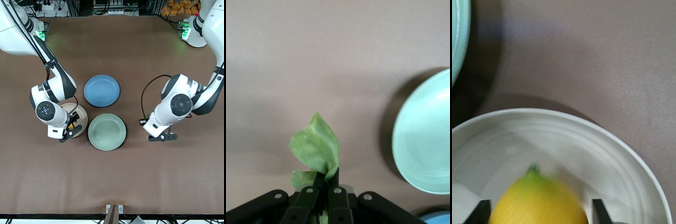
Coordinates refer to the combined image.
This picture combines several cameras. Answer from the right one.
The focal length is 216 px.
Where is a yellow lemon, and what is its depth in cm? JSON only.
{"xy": [541, 223], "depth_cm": 12.5}
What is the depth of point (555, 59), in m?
0.155
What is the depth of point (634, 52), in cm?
14.9
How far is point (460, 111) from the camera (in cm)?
17.1
